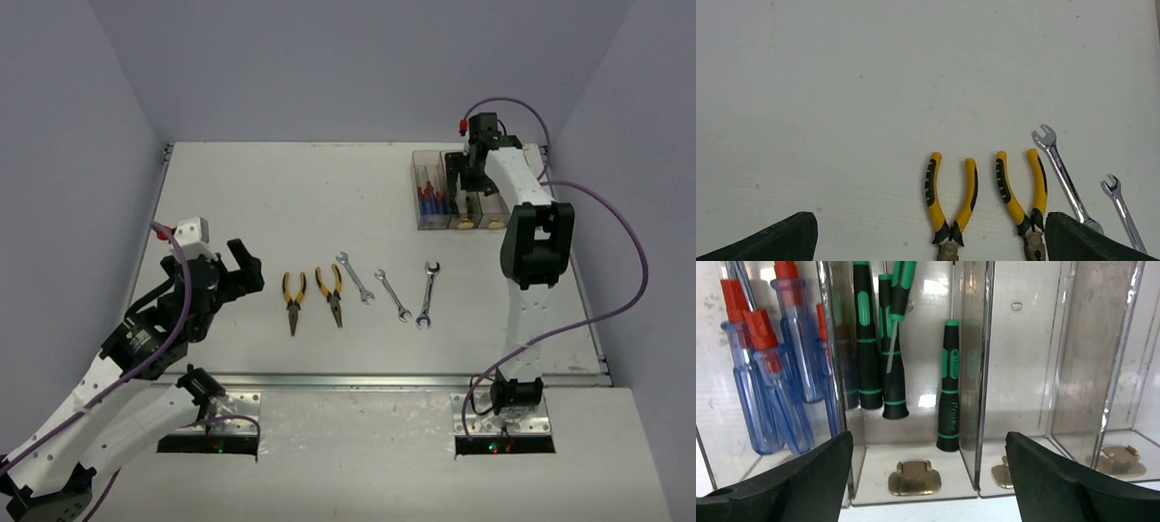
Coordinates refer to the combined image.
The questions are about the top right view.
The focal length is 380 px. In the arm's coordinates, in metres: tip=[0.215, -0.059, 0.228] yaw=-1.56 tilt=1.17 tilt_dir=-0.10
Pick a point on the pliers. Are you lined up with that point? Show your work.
Pliers: at (949, 243)
Going straight down, the gripper lands at: (876, 259)
Offset right in the picture ≈ 0.071 m
Offset up in the picture ≈ 0.015 m
Picture right, in the arm's axes = (cos(yaw), sin(yaw)) = (cos(-1.56), sin(-1.56)) = (0.011, -1.000)
Picture up, in the arm's axes = (-sin(yaw), cos(yaw)) = (1.000, 0.011)
Move = offset right * picture right + offset up * picture up = 0.071 * (0.011, -1.000) + 0.015 * (1.000, 0.011) = (0.016, -0.071) m
Target = tip + move = (0.215, -0.059) + (0.016, -0.071) = (0.231, -0.130) m
Length of the move = sqrt(0.016^2 + (-0.071)^2) = 0.073 m
Lined up (within 0.02 m)? 0.073 >= 0.02, so no
